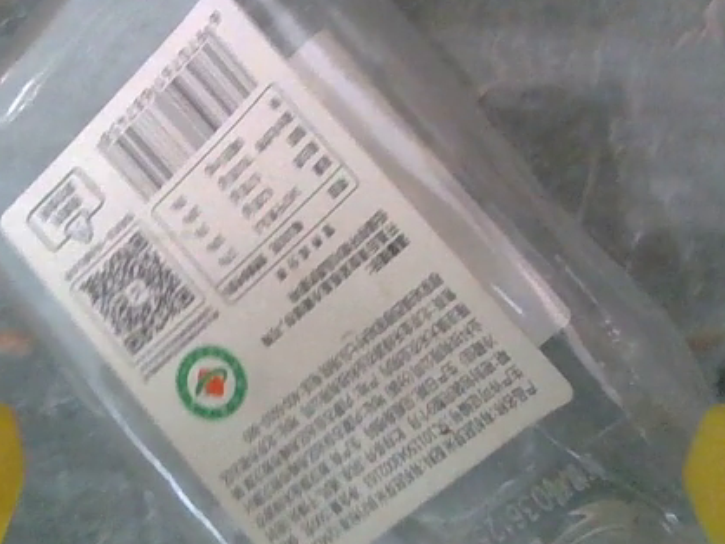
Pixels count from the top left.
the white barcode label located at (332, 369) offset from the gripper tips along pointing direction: 0.015 metres.
